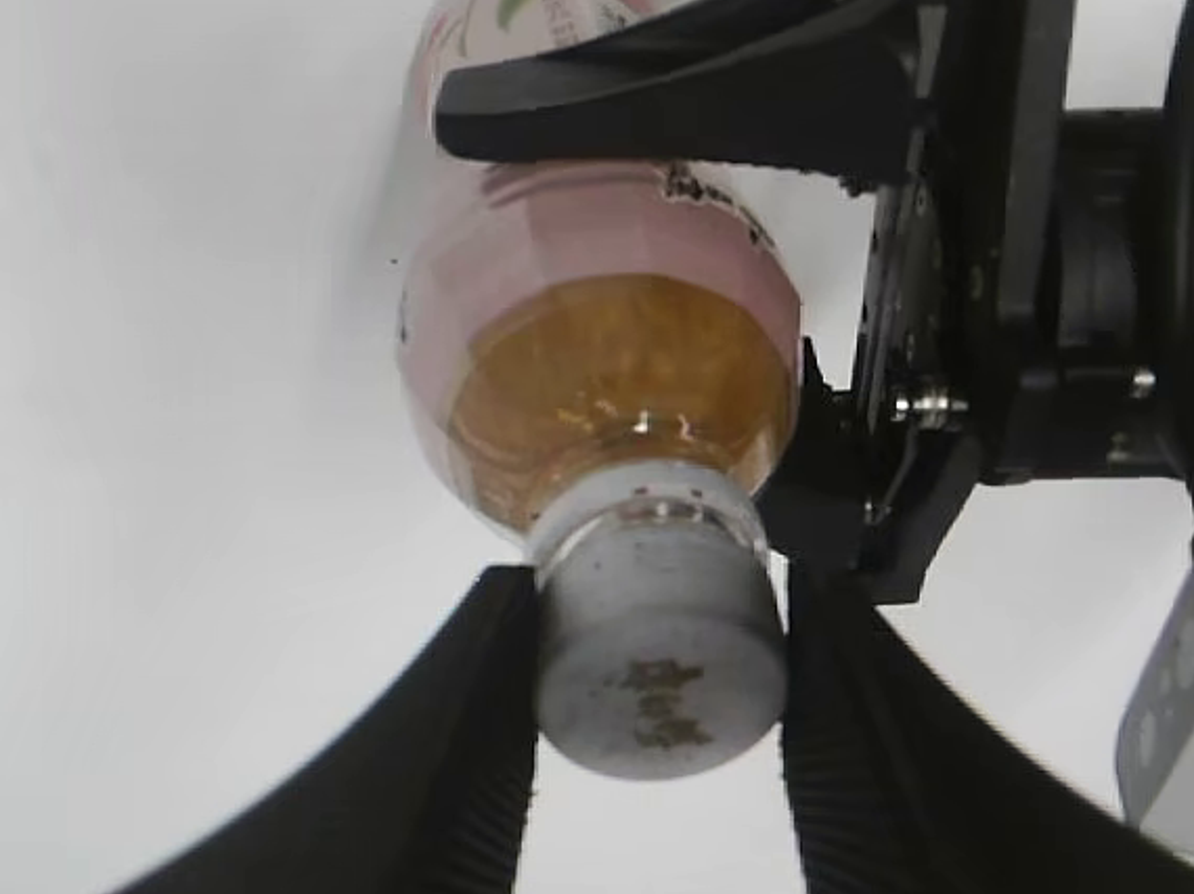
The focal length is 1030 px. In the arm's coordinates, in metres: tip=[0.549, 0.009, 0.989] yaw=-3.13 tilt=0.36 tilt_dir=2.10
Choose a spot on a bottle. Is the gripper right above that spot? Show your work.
Bottle: at (610, 369)
Where the gripper would land: (665, 650)
Gap right in the image ≈ -0.001 m
Gap up in the image ≈ 0.017 m
Image right, in the arm's axes = (cos(yaw), sin(yaw)) = (cos(-3.13), sin(-3.13)) = (-1.000, -0.012)
Image up, in the arm's axes = (-sin(yaw), cos(yaw)) = (0.012, -1.000)
Move = gap right · image right + gap up · image up = -0.001 · (-1.000, -0.012) + 0.017 · (0.012, -1.000) = (0.001, -0.017) m
New position = tip + move = (0.549, 0.009) + (0.001, -0.017) = (0.550, -0.008) m
Distance to move = √(0.001² + (-0.017)²) = 0.017 m
Lined up (within 0.02 m)? 0.017 < 0.02, so yes
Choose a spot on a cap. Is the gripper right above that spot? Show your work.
Cap: at (660, 683)
Where the gripper would land: (665, 650)
Gap right in the image ≈ -0.003 m
Gap up in the image ≈ 0.009 m (as if seen from straight overhead; perspective puts the point's pixel below the landing spot)
Image right, in the arm's axes = (cos(yaw), sin(yaw)) = (cos(-3.13), sin(-3.13)) = (-1.000, -0.012)
Image up, in the arm's axes = (-sin(yaw), cos(yaw)) = (0.012, -1.000)
Move = gap right · image right + gap up · image up = -0.003 · (-1.000, -0.012) + 0.009 · (0.012, -1.000) = (0.003, -0.009) m
New position = tip + move = (0.549, 0.009) + (0.003, -0.009) = (0.552, 0.000) m
Distance to move = √(0.003² + (-0.009)²) = 0.009 m
Lined up (within 0.02 m)? 0.009 < 0.02, so yes
